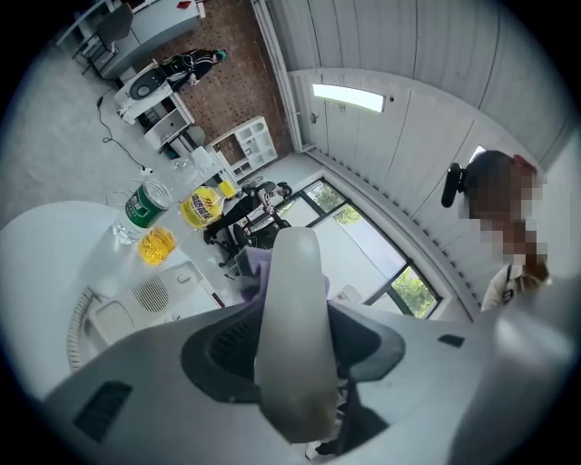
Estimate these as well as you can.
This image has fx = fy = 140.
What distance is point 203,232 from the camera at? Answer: 183.2 centimeters.
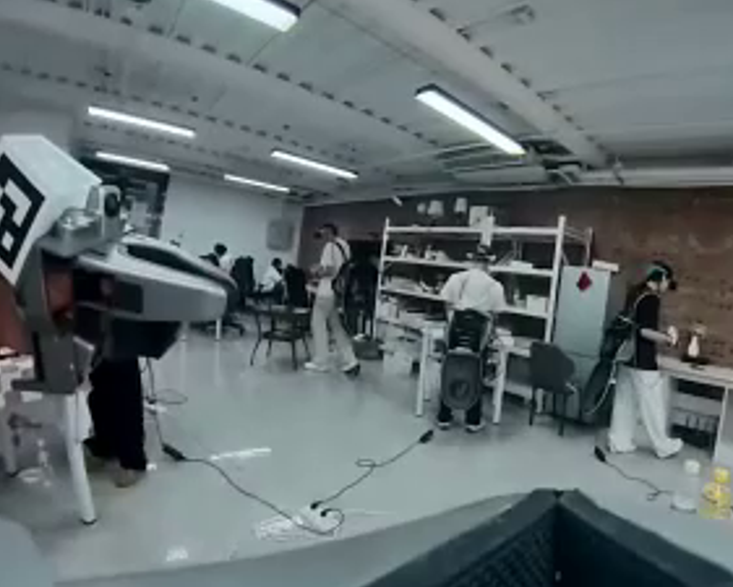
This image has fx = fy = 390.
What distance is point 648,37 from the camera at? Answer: 172.1 centimeters.
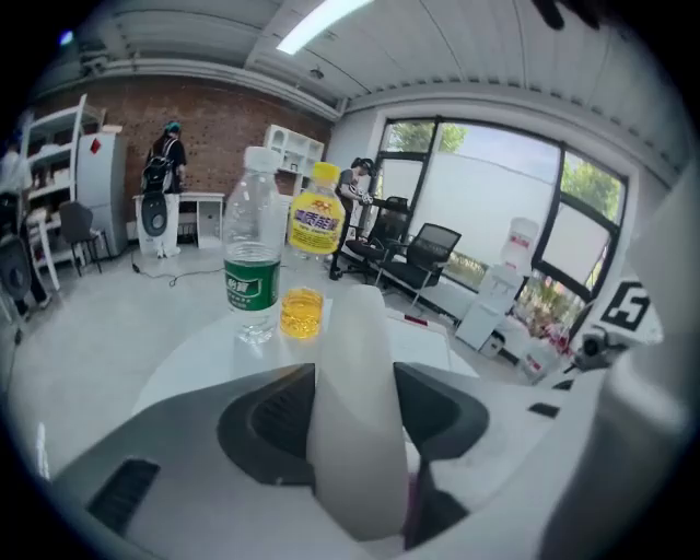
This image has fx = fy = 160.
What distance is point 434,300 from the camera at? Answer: 194.8 centimeters.
